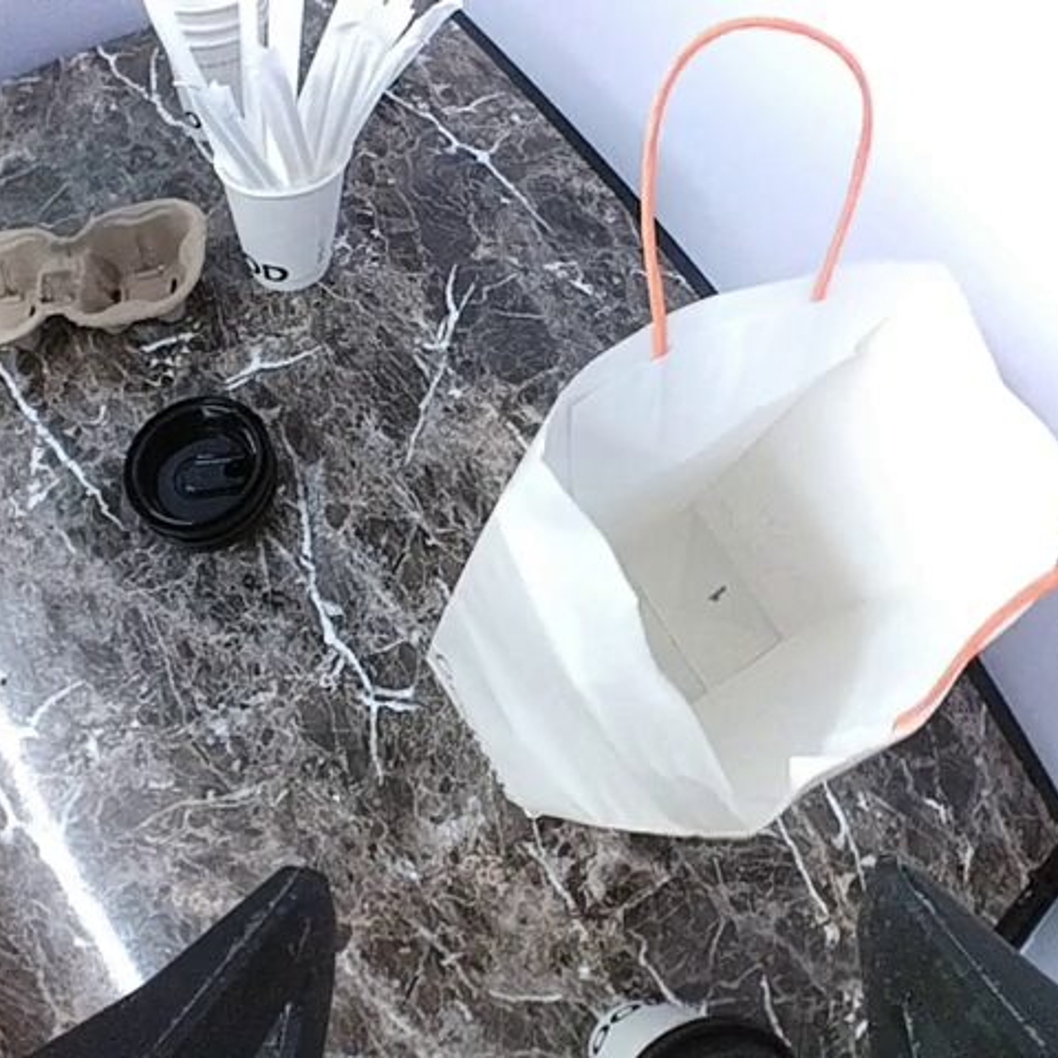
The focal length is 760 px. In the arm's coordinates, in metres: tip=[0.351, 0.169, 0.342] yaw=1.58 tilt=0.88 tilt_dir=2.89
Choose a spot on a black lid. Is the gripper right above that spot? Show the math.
Black lid: at (201, 463)
Where the gripper would land: (424, 846)
Offset right in the image ≈ -0.150 m
Offset up in the image ≈ 0.203 m
Image right, in the arm's axes = (cos(yaw), sin(yaw)) = (cos(1.58), sin(1.58)) = (-0.009, 1.000)
Image up, in the arm's axes = (-sin(yaw), cos(yaw)) = (-1.000, -0.009)
Move = offset right × image right + offset up × image up = -0.150 × (-0.009, 1.000) + 0.203 × (-1.000, -0.009) = (-0.202, -0.152) m
New position = tip + move = (0.351, 0.169) + (-0.202, -0.152) = (0.149, 0.017) m
Length of the move = √((-0.202)² + (-0.152)²) = 0.253 m
Lined up (within 0.02 m)? 0.253 ≥ 0.02, so no
